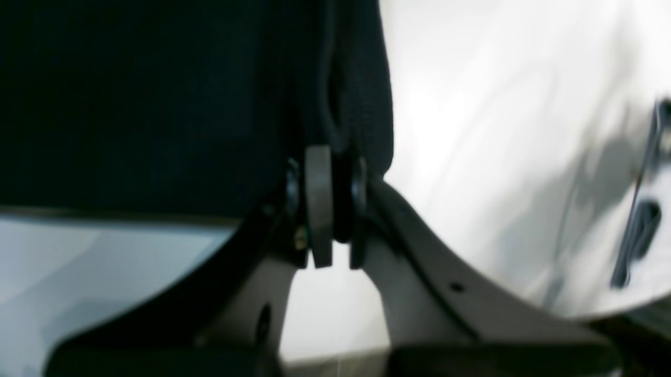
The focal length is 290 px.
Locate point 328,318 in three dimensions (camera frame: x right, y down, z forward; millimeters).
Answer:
(-4, 78, 173)

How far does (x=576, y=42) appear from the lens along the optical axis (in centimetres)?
20.1

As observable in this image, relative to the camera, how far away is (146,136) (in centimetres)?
11.7

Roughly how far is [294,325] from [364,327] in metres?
0.047

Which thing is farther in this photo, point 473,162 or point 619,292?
point 619,292

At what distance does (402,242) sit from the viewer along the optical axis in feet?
0.232

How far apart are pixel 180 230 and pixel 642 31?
361 millimetres

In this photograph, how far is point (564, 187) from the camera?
223mm

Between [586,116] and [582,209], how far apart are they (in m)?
0.075

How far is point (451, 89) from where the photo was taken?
0.564ft

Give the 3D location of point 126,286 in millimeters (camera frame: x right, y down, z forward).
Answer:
(-96, 45, 130)

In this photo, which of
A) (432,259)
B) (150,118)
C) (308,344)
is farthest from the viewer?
(308,344)

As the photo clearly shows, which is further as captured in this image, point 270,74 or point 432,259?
point 270,74

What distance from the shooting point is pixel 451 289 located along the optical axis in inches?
2.24

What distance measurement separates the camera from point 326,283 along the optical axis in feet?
0.552

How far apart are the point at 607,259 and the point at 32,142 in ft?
1.328

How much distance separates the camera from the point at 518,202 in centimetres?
20.8

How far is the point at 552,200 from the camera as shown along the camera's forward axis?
8.66 inches

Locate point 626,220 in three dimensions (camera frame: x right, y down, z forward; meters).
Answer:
(0.268, 0.029, 0.262)

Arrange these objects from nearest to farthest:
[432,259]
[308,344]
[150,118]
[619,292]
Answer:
[432,259] → [150,118] → [308,344] → [619,292]

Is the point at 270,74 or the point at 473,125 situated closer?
the point at 270,74

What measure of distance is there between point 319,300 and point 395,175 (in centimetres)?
8.6

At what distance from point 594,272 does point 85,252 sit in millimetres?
371
